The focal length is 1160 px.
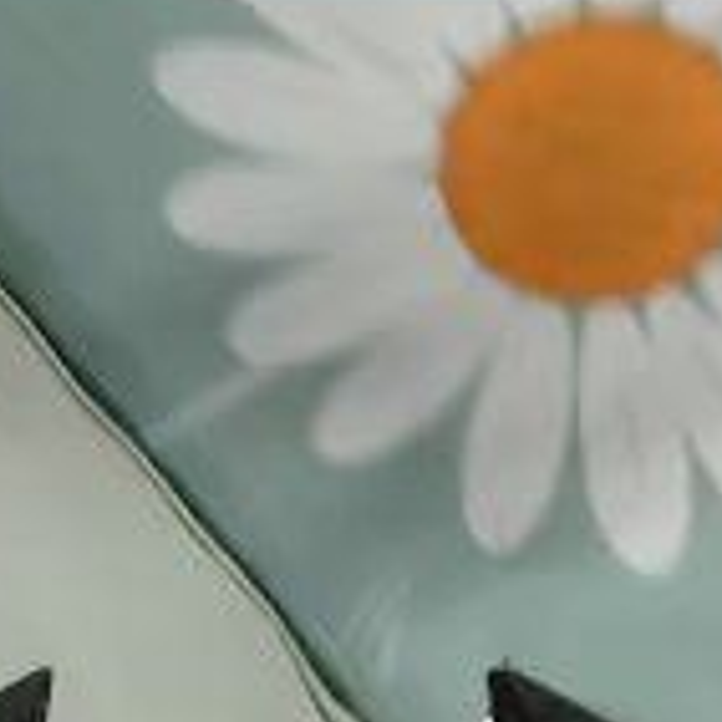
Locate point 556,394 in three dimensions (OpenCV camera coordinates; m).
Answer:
(0.028, 0.005, 0.172)

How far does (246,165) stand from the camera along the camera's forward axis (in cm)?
17.9

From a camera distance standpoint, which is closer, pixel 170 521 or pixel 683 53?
pixel 683 53

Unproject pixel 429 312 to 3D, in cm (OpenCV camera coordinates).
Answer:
(1.0, -0.7, 17.5)

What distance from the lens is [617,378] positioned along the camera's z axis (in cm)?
16.8

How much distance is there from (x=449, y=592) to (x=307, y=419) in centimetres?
3.9

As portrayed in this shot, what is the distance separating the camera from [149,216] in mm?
189

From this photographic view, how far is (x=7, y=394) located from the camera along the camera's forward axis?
0.708 ft

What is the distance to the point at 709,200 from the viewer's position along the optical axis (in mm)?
158

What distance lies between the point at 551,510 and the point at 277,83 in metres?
0.08

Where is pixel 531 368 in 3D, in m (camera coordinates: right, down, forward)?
(0.024, 0.001, 0.172)

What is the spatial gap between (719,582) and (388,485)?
5.2cm

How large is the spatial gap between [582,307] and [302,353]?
4.5 centimetres

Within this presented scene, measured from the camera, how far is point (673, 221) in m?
0.16

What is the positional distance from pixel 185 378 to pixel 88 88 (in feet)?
0.16

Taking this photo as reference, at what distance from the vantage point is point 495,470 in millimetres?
181

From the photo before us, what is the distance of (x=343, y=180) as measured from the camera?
0.570 feet

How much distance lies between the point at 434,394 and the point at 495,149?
1.48 inches

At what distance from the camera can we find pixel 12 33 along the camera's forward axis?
0.19 m
